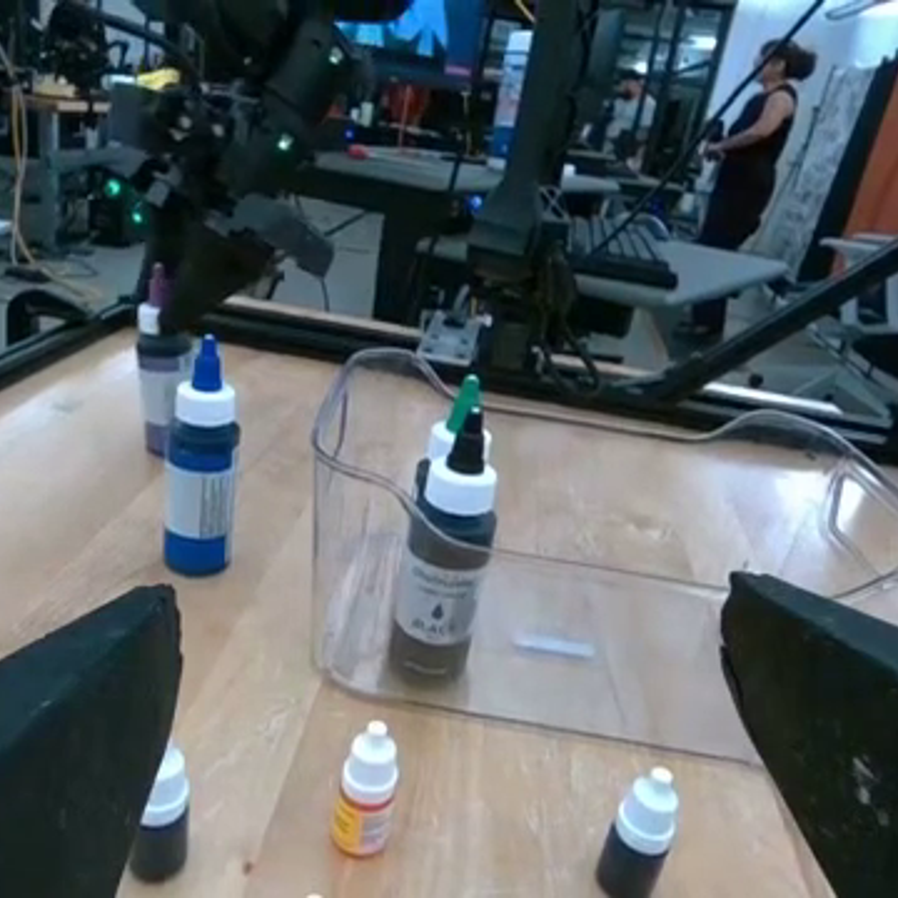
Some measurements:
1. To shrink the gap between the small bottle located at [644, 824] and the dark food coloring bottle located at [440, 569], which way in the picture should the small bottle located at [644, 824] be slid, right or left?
left
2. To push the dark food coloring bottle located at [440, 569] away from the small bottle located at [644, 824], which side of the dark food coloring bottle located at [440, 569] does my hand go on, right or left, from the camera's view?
right
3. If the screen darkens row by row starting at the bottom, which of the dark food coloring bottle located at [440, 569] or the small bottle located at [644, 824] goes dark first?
the small bottle
